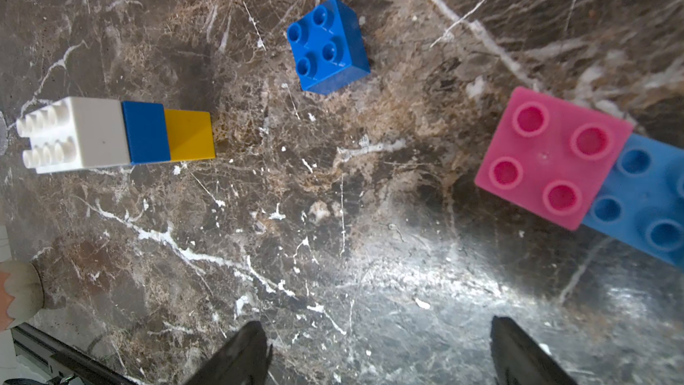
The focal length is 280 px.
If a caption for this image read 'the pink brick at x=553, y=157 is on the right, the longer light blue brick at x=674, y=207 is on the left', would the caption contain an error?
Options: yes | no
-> yes
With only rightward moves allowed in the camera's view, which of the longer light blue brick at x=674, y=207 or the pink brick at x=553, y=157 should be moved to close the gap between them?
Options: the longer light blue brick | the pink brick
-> the pink brick
